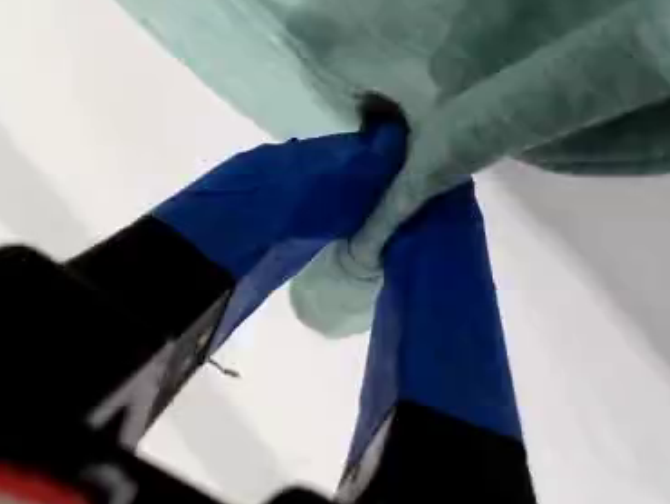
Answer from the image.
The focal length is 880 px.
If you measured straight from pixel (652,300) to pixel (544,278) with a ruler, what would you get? 2.6 cm.
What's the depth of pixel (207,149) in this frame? 24.6 cm.
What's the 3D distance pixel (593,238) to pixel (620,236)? 0.6 cm.
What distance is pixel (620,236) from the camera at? 19.4 cm.
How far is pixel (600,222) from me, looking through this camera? 19.5 cm.
